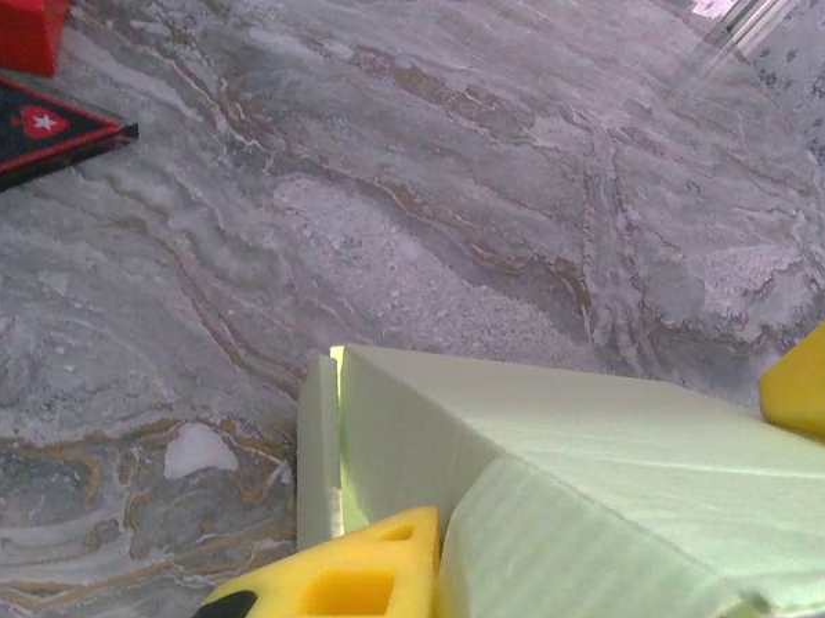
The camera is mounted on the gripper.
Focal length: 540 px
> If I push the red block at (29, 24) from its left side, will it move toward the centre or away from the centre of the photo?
toward the centre
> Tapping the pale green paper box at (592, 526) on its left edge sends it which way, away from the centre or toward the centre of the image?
away from the centre
